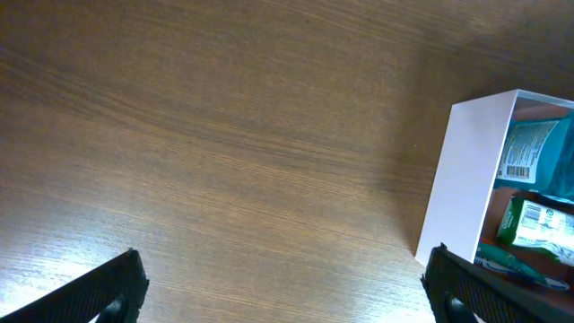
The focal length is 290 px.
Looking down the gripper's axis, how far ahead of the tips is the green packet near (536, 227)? approximately 186 millimetres
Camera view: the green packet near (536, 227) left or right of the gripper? right
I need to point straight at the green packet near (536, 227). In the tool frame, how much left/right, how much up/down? 277 millimetres to the right, then 134 millimetres down
